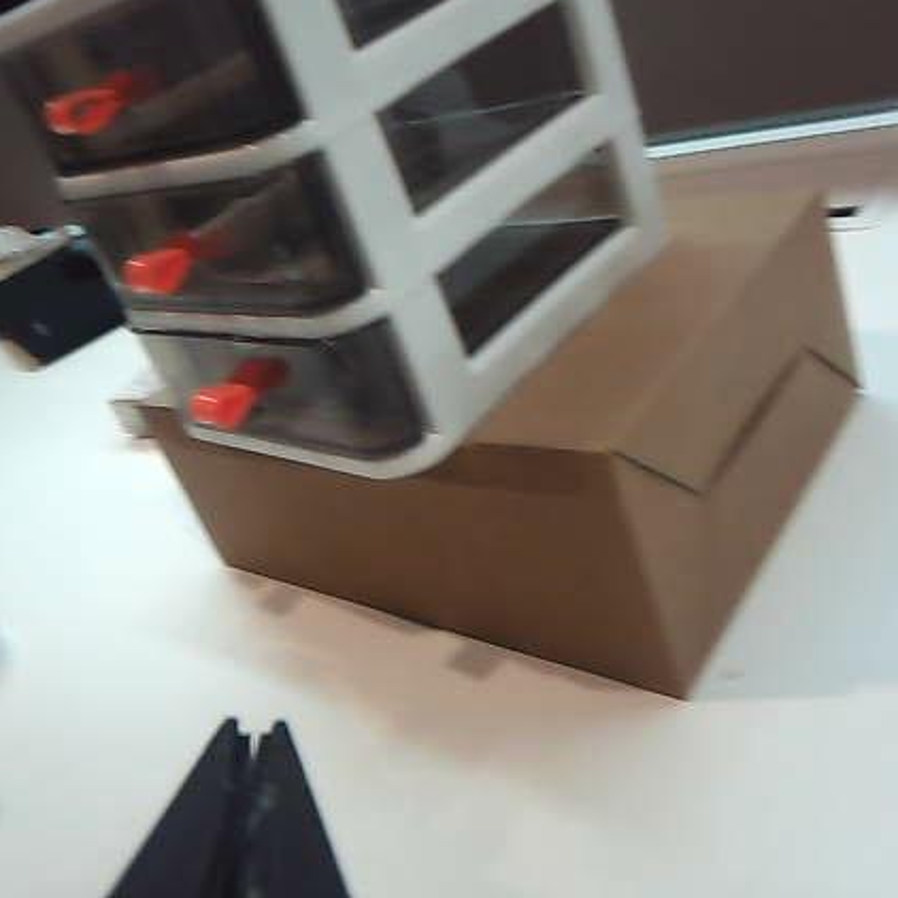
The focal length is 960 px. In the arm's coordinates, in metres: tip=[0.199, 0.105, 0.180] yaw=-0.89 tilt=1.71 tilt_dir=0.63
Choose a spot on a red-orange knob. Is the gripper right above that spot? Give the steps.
Red-orange knob: at (158, 271)
Where the gripper would land: below the picture
Offset right in the picture ≈ -0.054 m
Offset up in the picture ≈ 0.214 m
Picture right, in the arm's axes = (cos(yaw), sin(yaw)) = (cos(-0.89), sin(-0.89)) = (0.629, -0.777)
Picture up, in the arm's axes = (-sin(yaw), cos(yaw)) = (0.777, 0.629)
Move = offset right · picture right + offset up · picture up = -0.054 · (0.629, -0.777) + 0.214 · (0.777, 0.629) = (0.132, 0.177) m
New position = tip + move = (0.199, 0.105) + (0.132, 0.177) = (0.331, 0.282) m
Length of the move = √(0.132² + 0.177²) = 0.221 m
Lined up (within 0.02 m)? 0.221 ≥ 0.02, so no
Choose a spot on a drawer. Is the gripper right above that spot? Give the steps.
Drawer: at (333, 396)
Where the gripper would land: below the picture
Offset right in the picture ≈ -0.013 m
Offset up in the picture ≈ 0.196 m
Picture right, in the arm's axes = (cos(yaw), sin(yaw)) = (cos(-0.89), sin(-0.89)) = (0.629, -0.777)
Picture up, in the arm's axes = (-sin(yaw), cos(yaw)) = (0.777, 0.629)
Move = offset right · picture right + offset up · picture up = -0.013 · (0.629, -0.777) + 0.196 · (0.777, 0.629) = (0.144, 0.133) m
New position = tip + move = (0.199, 0.105) + (0.144, 0.133) = (0.343, 0.238) m
Length of the move = √(0.144² + 0.133²) = 0.196 m
Lined up (within 0.02 m)? 0.196 ≥ 0.02, so no
